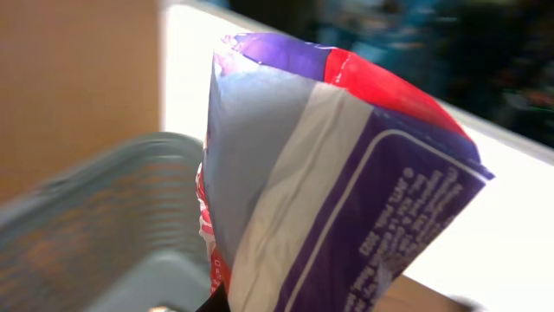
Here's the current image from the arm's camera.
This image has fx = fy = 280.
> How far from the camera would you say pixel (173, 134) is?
0.37 m
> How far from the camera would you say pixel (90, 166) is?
0.31 m
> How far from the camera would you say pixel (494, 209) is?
0.46 m
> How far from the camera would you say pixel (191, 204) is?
0.42 m
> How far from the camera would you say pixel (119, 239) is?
0.40 m
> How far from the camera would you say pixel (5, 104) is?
0.36 m
